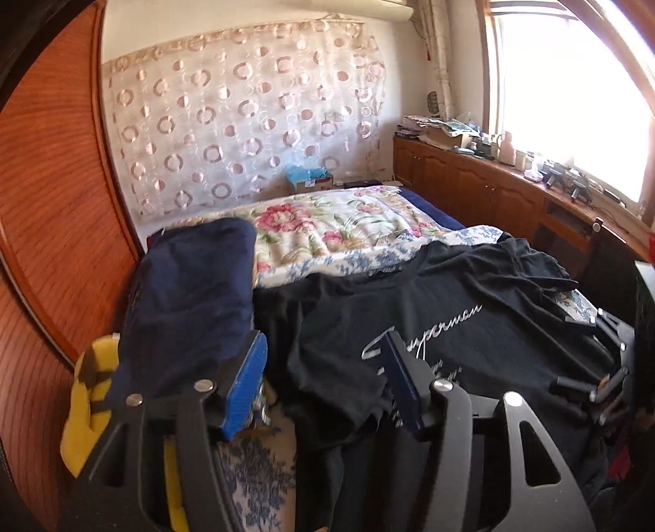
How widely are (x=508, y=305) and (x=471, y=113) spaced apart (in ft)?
6.609

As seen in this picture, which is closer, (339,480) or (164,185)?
(339,480)

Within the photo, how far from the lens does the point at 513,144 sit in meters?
1.161

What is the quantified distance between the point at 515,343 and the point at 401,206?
3.622 ft

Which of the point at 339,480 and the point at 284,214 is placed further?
the point at 284,214

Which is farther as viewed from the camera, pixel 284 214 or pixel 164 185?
pixel 164 185

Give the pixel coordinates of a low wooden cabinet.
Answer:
[470,184]

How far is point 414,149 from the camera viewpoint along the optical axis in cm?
183.8

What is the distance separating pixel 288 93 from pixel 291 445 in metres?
2.056

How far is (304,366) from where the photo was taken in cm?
24.9

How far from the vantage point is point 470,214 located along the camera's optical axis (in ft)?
4.904

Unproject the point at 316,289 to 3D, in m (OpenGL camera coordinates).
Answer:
(-0.013, -0.024, -0.339)

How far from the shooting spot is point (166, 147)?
144.3cm

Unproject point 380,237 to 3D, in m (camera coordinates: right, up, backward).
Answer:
(0.219, 0.138, -0.993)

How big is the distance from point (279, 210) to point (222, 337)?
1.112 metres

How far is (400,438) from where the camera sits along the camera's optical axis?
0.181 m

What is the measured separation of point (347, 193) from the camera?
4.591 ft

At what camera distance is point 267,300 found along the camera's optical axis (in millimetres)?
288
